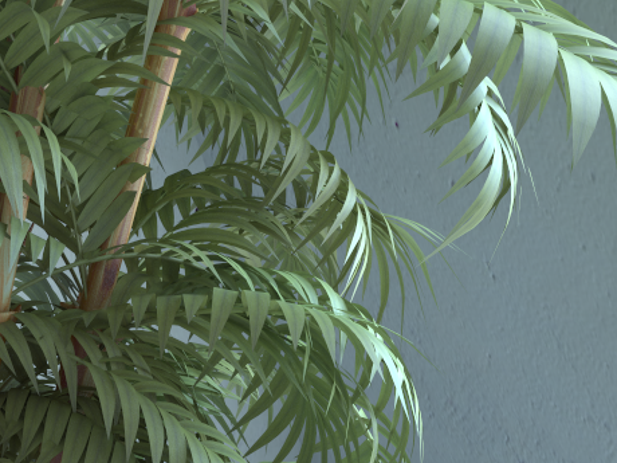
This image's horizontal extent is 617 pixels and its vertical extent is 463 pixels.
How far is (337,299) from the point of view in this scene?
2.93 ft

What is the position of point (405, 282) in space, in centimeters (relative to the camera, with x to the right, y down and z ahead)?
(17, 9, 211)

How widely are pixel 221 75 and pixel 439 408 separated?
1211 millimetres

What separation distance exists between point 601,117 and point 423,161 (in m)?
0.36

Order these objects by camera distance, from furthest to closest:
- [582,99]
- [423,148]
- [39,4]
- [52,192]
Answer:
[423,148] > [52,192] > [39,4] > [582,99]

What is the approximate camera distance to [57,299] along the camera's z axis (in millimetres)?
1181

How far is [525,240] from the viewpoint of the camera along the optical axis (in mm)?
1857

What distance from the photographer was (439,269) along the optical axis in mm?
2028

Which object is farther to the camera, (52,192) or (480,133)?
(52,192)

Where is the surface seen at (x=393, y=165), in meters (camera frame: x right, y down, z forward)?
(0.14, -0.11, 1.98)

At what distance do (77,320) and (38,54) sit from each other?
0.62 feet

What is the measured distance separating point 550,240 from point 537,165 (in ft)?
0.42

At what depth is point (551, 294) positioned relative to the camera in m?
1.87

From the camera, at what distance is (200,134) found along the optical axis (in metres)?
2.33

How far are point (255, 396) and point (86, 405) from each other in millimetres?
470

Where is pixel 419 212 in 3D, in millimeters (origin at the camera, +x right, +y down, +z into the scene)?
(182, -31, 1994)

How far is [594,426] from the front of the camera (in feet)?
6.41

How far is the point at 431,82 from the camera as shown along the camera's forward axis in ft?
2.40

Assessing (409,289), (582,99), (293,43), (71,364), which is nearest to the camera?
(582,99)

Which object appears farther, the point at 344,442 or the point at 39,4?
the point at 344,442

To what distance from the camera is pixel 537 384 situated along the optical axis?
200cm

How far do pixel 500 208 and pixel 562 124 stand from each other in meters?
0.21

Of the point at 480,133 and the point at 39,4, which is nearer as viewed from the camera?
the point at 480,133
